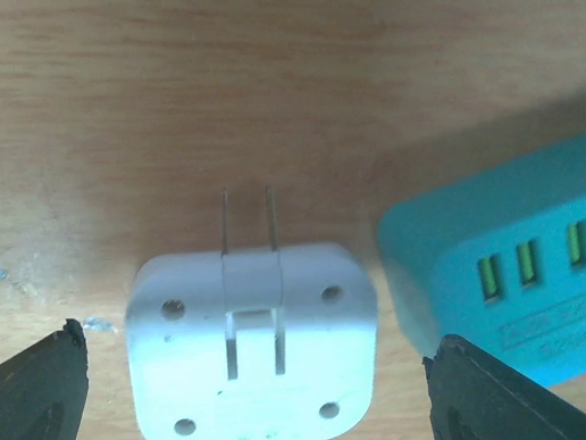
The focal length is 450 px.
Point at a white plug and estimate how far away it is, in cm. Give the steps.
Pixel: (252, 340)
Edges: (128, 337), (376, 306)
Span in the image = √((376 - 128)² + (337 - 306)²) = 250 px
Actual span ≈ 6.2 cm
Distance from the camera = focal length · actual span / span in the image = 450 · 6.2 / 250 = 11.2 cm
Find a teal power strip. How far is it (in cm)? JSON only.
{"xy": [502, 259], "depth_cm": 10.0}
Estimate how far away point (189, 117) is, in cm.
11.3
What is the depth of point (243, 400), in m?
0.116
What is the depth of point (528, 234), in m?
0.100
